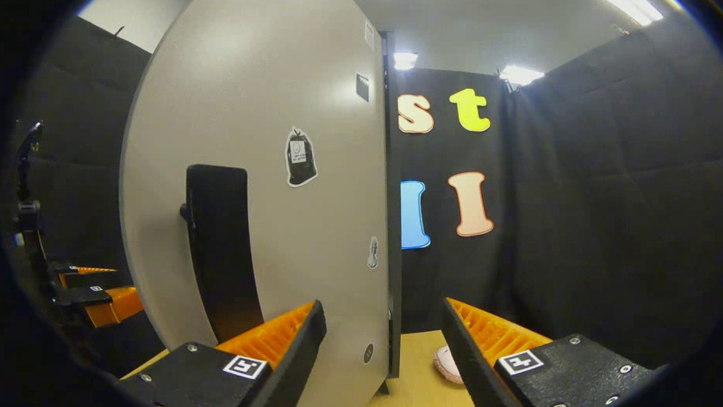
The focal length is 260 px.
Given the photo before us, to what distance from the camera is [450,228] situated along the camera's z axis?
0.96 metres

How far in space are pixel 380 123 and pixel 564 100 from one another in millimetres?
982

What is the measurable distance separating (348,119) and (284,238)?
175mm

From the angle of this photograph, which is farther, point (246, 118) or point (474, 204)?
point (474, 204)

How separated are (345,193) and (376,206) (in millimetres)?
91

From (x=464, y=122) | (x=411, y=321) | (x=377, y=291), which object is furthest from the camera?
(x=464, y=122)

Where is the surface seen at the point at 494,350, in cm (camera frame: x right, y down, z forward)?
(5.9, 7.9, 8.3)

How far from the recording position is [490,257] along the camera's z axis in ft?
3.01

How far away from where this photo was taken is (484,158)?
102.0 centimetres

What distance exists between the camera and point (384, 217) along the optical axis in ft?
1.24

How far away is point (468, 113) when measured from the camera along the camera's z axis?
108.3 centimetres

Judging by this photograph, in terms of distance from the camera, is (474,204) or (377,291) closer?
(377,291)

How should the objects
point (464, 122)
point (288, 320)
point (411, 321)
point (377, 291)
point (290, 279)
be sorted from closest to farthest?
point (288, 320)
point (290, 279)
point (377, 291)
point (411, 321)
point (464, 122)

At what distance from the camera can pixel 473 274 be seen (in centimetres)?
91.1

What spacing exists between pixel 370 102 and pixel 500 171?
906mm

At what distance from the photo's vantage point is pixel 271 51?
5.71 inches

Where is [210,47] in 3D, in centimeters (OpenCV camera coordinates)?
(-9.2, -10.0, 9.7)

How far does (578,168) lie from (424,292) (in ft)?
2.75

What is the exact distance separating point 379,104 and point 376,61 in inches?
3.77

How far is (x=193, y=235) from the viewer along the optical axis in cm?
10.0

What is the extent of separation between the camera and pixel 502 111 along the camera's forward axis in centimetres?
107.3

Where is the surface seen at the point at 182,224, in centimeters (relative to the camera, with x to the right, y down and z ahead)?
(-8.9, 1.3, 9.9)

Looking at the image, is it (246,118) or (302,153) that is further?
(302,153)
